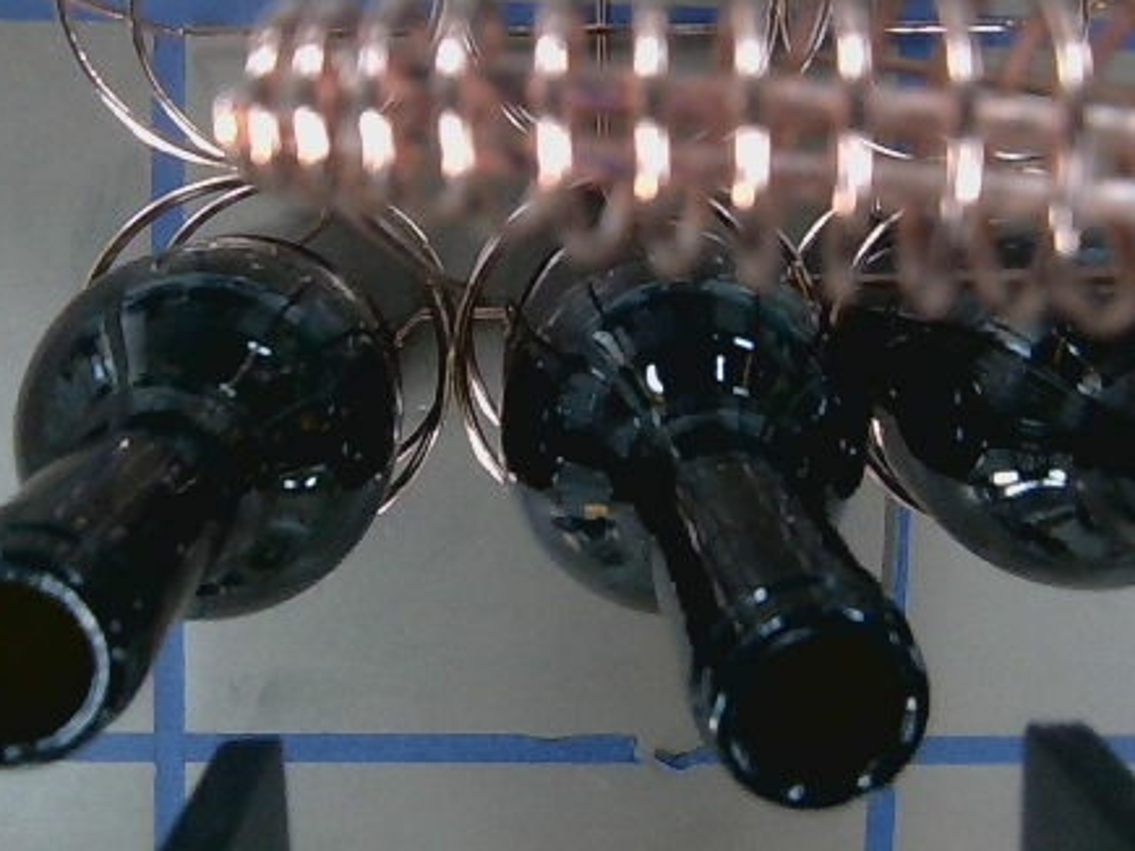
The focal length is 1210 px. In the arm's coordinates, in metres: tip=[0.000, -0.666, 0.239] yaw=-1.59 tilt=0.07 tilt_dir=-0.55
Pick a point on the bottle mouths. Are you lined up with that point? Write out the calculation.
Bottle mouths: at (812, 690)
Where the gripper would land: (605, 600)
Error right in the image ≈ 0.018 m
Error up in the image ≈ 0.015 m (as if seen from straight overhead; perspective puts the point's pixel below the landing spot)
Image right, in the arm's axes = (cos(yaw), sin(yaw)) = (cos(-1.59), sin(-1.59)) = (-0.019, -1.000)
Image up, in the arm's axes = (-sin(yaw), cos(yaw)) = (1.000, -0.019)
Move = error right × image right + error up × image up = 0.018 × (-0.019, -1.000) + 0.015 × (1.000, -0.019) = (0.015, -0.018) m
Target = tip + move = (0.000, -0.666) + (0.015, -0.018) = (0.015, -0.684) m
Length of the move = √(0.015² + (-0.018)²) = 0.023 m
Lined up (within 0.02 m)? 0.023 ≥ 0.02, so no
